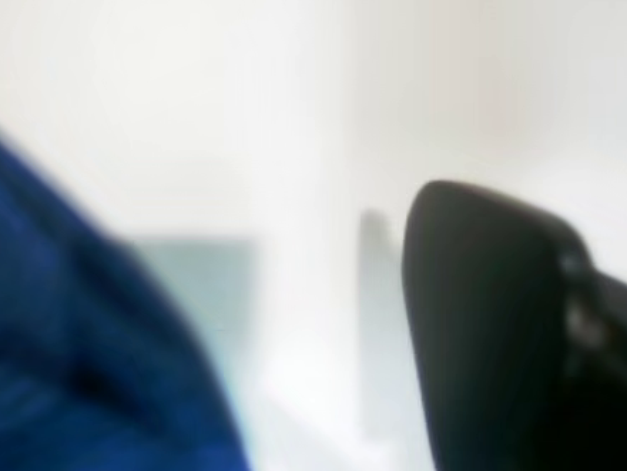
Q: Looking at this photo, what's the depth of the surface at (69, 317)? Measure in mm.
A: Approximately 141mm.
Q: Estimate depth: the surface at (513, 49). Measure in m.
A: Approximately 0.158m.
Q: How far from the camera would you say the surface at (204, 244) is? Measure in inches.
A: Approximately 5.9in.
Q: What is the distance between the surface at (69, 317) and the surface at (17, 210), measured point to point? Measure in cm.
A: Approximately 2.2cm.
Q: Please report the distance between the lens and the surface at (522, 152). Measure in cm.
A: Approximately 16.0cm.
